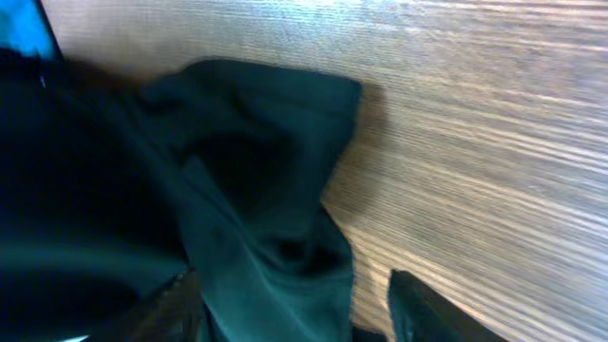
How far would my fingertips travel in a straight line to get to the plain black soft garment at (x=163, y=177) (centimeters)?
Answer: approx. 13.8 cm
